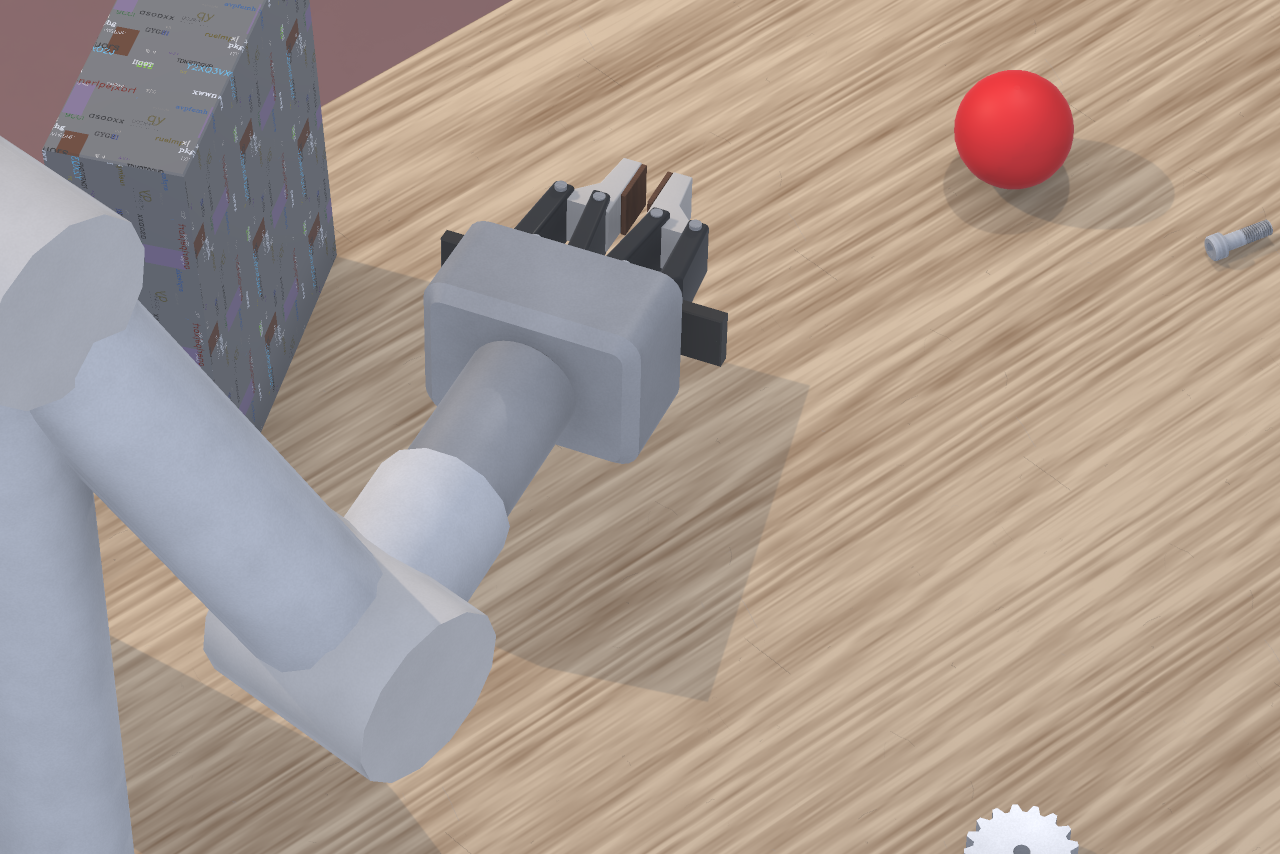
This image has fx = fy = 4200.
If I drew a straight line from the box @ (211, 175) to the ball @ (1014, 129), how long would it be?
about 1.3 feet
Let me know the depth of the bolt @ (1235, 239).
about 6.5 feet
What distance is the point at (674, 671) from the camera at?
about 6.0 feet
